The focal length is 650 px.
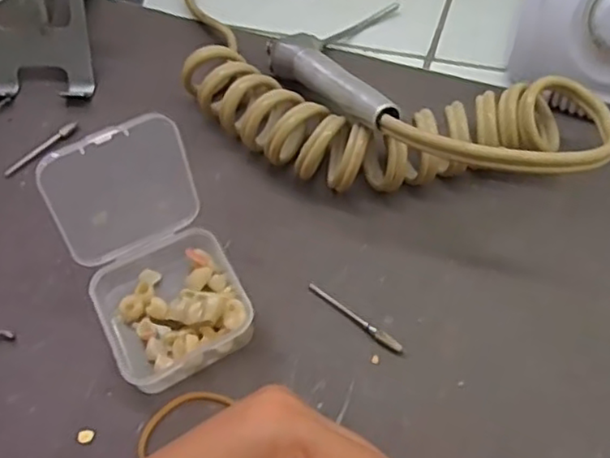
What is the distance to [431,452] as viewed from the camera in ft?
0.77

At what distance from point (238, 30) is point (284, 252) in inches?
5.66

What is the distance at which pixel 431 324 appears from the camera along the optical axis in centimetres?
26.5

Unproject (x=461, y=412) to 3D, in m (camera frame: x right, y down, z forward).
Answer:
(0.059, 0.069, 0.242)

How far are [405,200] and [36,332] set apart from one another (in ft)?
0.57

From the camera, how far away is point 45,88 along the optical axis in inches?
14.03

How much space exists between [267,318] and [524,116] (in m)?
0.14

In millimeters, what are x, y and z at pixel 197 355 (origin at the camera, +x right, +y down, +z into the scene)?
(-43, 50, 256)

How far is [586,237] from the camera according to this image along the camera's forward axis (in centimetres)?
28.3

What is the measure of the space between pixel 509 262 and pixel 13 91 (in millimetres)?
280

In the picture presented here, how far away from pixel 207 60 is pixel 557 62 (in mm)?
169

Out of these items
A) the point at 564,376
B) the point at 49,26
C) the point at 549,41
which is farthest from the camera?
the point at 49,26

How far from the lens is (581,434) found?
235 millimetres

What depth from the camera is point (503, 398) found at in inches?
9.61

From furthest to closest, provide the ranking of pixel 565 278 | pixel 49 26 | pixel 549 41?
pixel 49 26, pixel 549 41, pixel 565 278

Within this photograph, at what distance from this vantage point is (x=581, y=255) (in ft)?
0.91

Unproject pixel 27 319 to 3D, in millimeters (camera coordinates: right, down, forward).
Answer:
(-120, 39, 279)

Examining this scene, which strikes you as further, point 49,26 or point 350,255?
point 49,26

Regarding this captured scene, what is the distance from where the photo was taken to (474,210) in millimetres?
295

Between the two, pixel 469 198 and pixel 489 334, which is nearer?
pixel 489 334

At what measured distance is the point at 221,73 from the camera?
0.31m

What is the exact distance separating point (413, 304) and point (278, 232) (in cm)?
7.0

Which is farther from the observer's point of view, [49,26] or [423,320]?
[49,26]
